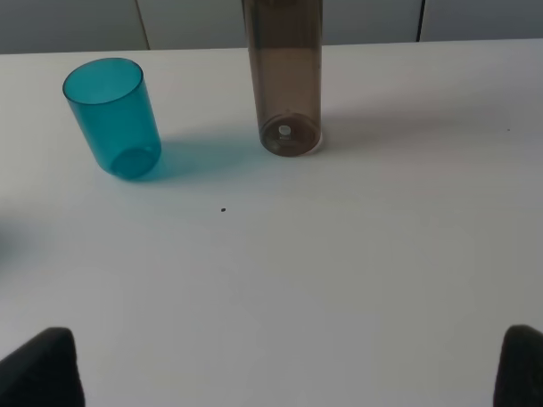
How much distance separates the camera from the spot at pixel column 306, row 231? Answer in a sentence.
The z-distance from the camera to the spot at pixel column 306, row 231 is 0.470 m.
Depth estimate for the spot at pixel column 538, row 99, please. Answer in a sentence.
Along the camera's viewing axis, the spot at pixel column 538, row 99 is 0.574 m out.
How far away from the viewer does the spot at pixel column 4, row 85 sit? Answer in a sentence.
The estimated depth of the spot at pixel column 4, row 85 from the camera is 0.628 m.
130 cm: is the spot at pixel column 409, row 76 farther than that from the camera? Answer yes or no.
No.
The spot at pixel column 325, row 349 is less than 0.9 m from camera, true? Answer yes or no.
Yes.
